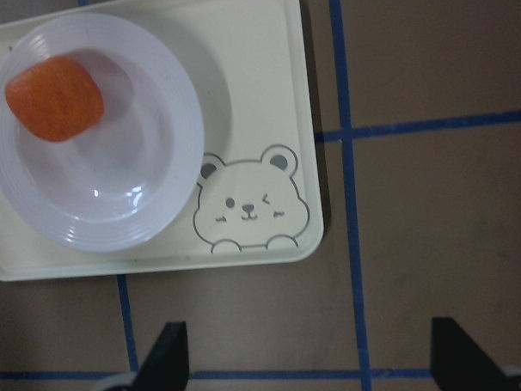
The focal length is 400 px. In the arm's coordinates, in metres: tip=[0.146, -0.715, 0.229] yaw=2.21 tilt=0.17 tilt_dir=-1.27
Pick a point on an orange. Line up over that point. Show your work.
Orange: at (54, 98)
Going straight down, the gripper lands at: (327, 232)
Gap right in the picture ~ -0.222 m
Gap up in the picture ~ 0.124 m
Picture right, in the arm's axes = (cos(yaw), sin(yaw)) = (cos(2.21), sin(2.21)) = (-0.597, 0.803)
Picture up, in the arm's axes = (-sin(yaw), cos(yaw)) = (-0.803, -0.597)
Move = gap right * picture right + gap up * picture up = -0.222 * (-0.597, 0.803) + 0.124 * (-0.803, -0.597) = (0.033, -0.252) m
New position = tip + move = (0.146, -0.715) + (0.033, -0.252) = (0.179, -0.967) m
Distance to move = sqrt(0.033**2 + (-0.252)**2) = 0.254 m
Lined up already (within 0.02 m)? 0.254 >= 0.02, so no
